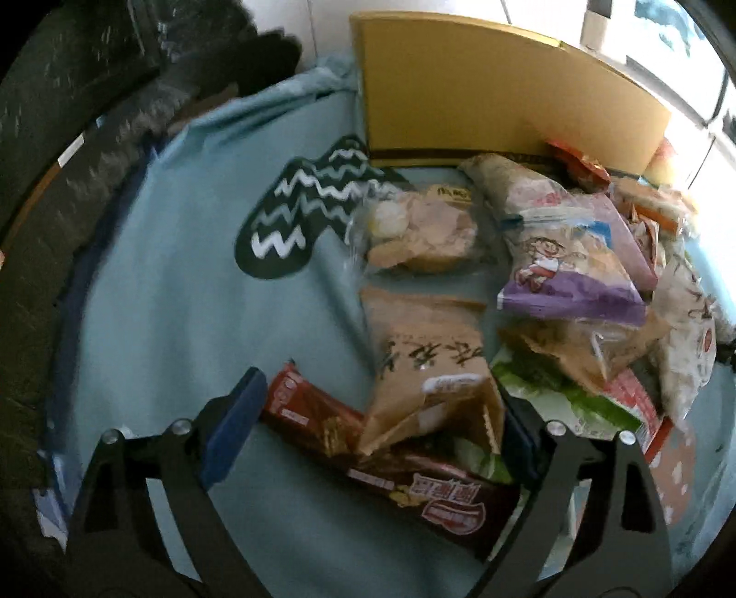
Find a red-brown bar. Give the pixel, then the depth in centimeters. (415,479), 8.0 centimetres
Quick one: the spot at pixel (195,79) nearer the lens than the spot at pixel (608,317)? no
